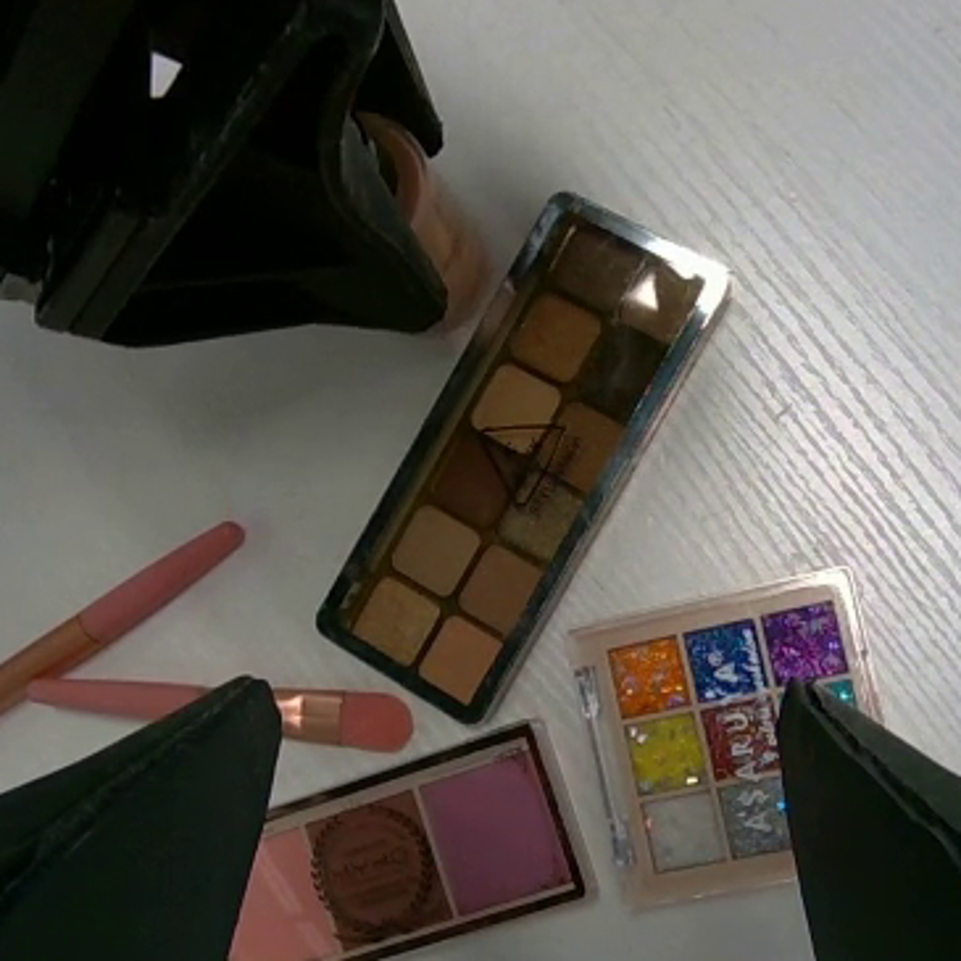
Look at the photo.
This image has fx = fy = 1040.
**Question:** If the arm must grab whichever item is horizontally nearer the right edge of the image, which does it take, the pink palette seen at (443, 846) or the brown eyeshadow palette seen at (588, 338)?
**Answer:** The brown eyeshadow palette

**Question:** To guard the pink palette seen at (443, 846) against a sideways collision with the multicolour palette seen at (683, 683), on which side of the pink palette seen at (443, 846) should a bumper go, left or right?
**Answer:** Right

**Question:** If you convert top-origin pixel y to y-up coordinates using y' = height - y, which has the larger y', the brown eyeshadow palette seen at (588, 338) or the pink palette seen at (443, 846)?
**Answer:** The brown eyeshadow palette

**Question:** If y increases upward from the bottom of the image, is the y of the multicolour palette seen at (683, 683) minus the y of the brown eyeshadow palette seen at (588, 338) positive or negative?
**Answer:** Negative

